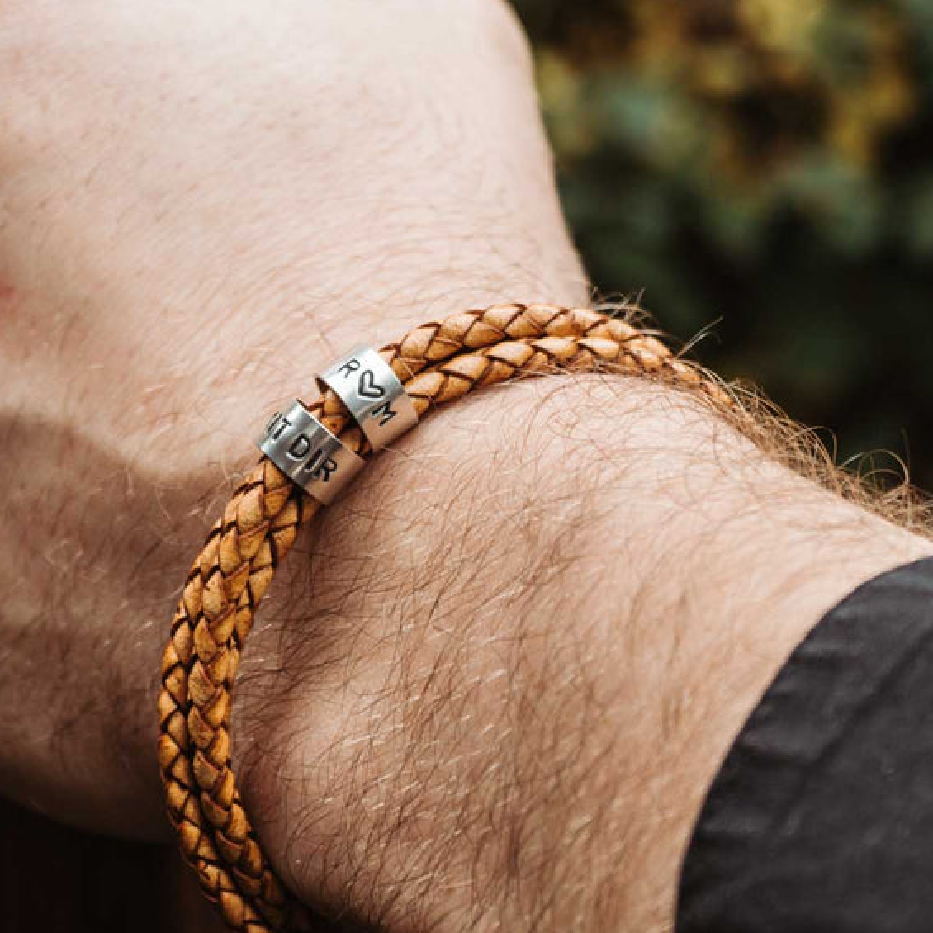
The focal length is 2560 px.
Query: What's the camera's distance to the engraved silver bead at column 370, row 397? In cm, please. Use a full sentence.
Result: The distance from the camera to the engraved silver bead at column 370, row 397 is 26.1 centimeters.
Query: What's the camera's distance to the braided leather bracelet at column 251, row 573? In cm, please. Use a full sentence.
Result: The distance from the camera to the braided leather bracelet at column 251, row 573 is 26.2 centimeters.
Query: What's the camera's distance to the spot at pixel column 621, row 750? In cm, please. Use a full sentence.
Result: The distance from the camera to the spot at pixel column 621, row 750 is 23.9 centimeters.
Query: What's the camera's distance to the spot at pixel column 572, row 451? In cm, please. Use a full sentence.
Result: The distance from the camera to the spot at pixel column 572, row 451 is 25.9 centimeters.
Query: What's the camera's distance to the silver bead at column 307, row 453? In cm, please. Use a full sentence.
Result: The distance from the camera to the silver bead at column 307, row 453 is 26.1 centimeters.
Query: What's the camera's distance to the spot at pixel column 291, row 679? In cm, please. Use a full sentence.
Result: The distance from the camera to the spot at pixel column 291, row 679 is 26.7 centimeters.
